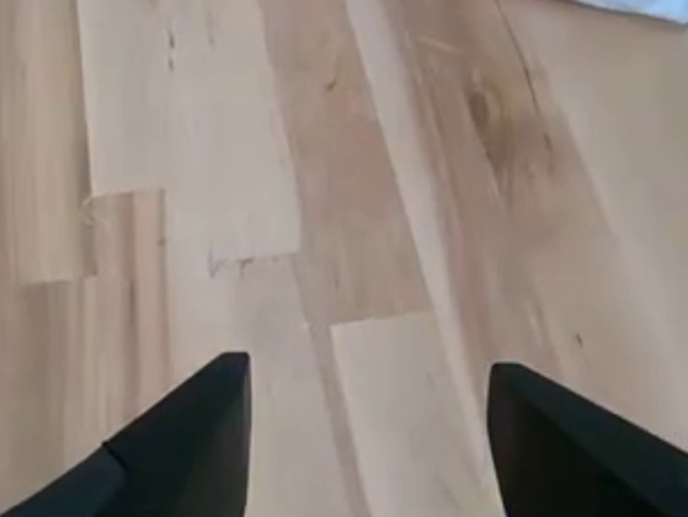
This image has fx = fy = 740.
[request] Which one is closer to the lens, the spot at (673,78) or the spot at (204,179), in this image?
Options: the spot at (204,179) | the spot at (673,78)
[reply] the spot at (204,179)
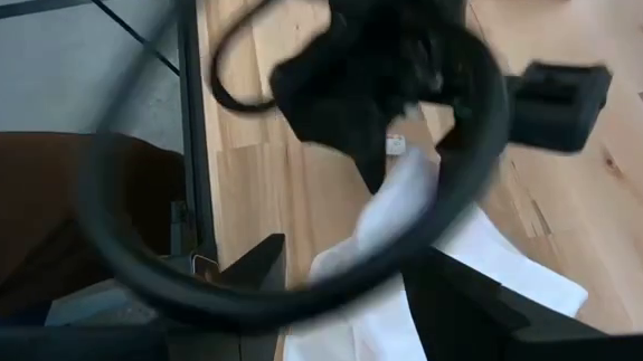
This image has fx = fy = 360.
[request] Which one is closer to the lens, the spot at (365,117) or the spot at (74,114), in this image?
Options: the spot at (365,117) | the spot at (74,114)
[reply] the spot at (365,117)
